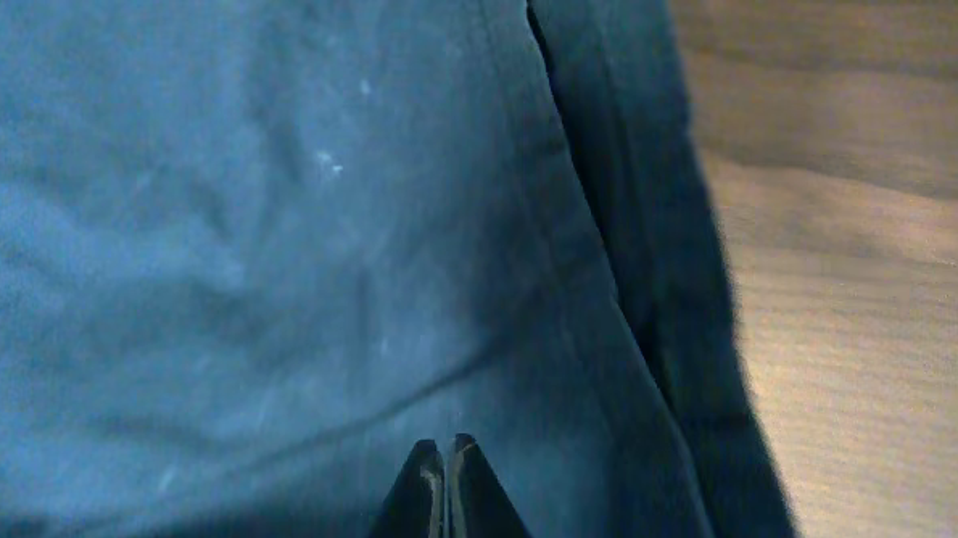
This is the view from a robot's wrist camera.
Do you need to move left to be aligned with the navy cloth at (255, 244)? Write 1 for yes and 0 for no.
1

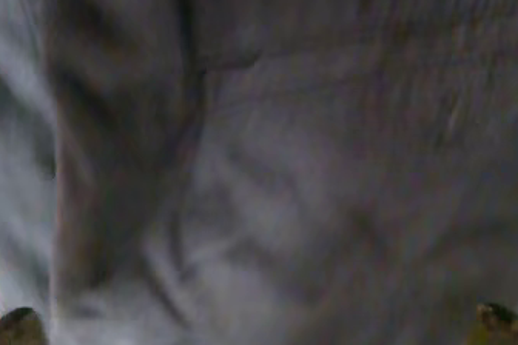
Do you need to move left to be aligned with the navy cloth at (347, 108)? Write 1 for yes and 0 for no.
0

